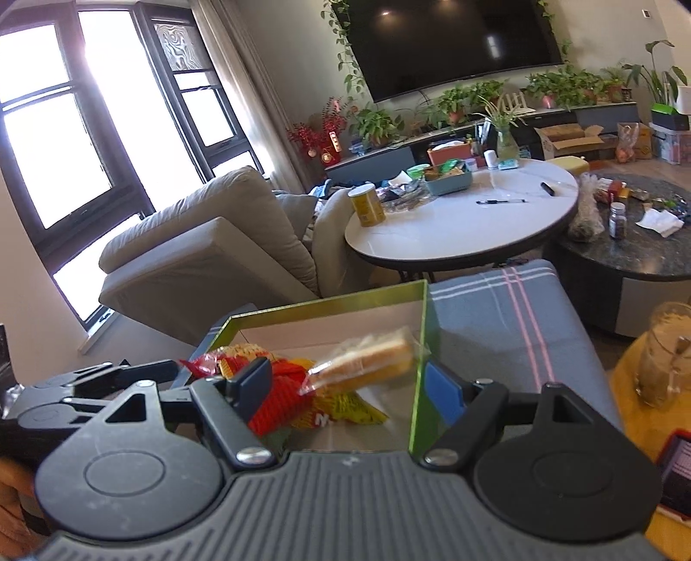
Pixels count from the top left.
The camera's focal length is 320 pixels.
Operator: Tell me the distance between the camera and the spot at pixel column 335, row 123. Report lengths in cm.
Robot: Its depth is about 221 cm.
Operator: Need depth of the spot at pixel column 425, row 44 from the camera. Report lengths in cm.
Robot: The depth is 182 cm.
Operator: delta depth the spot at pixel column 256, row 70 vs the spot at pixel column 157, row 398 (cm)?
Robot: It's 194 cm farther away.
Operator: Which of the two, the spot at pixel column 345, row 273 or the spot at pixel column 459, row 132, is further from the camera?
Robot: It's the spot at pixel column 459, row 132.
